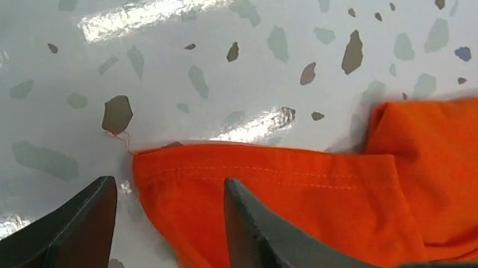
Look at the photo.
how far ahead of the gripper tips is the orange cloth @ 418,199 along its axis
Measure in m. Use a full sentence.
The gripper's remaining advance to be level with the orange cloth @ 418,199 is 0.029 meters.
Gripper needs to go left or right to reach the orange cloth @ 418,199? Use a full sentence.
Relative to the end effector, the orange cloth @ 418,199 falls on the right.
